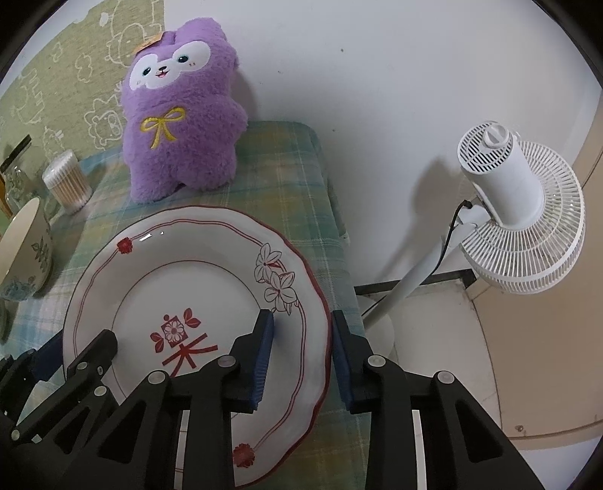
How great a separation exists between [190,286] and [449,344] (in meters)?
1.051

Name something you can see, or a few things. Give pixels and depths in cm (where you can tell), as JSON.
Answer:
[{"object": "white floor fan", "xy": [519, 211]}, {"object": "plate", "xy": [195, 289], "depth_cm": 14.2}, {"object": "purple plush toy", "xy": [181, 124], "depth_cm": 15.5}]

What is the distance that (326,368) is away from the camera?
3.80 inches

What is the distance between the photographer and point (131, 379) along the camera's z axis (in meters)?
0.105

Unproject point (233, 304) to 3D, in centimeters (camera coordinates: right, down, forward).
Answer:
(-4.1, 2.8, 13.8)

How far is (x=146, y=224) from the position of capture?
13.9 cm

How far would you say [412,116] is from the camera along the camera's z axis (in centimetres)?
30.1

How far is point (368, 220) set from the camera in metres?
0.522

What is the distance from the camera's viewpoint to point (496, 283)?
0.905 feet

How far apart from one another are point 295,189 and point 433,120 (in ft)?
1.016

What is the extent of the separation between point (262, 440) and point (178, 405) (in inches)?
1.70

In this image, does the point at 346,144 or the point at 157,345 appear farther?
the point at 346,144

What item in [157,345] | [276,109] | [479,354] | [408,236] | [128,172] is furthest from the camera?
[479,354]

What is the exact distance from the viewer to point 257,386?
0.073 metres

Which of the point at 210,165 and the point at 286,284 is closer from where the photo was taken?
the point at 286,284

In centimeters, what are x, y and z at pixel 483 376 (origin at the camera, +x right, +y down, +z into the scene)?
(84.3, 54.2, 71.3)

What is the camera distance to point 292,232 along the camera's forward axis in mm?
179

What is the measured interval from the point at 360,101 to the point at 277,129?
135mm
